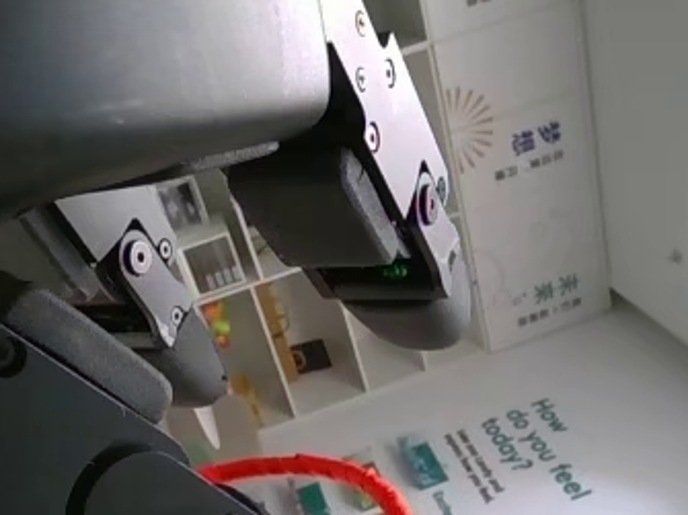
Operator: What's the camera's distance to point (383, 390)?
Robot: 4.3 m
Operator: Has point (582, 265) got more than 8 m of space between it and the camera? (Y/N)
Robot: N
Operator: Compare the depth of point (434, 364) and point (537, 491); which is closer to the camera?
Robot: point (537, 491)
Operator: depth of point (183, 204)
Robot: 3.8 m
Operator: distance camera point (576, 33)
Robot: 3.9 m
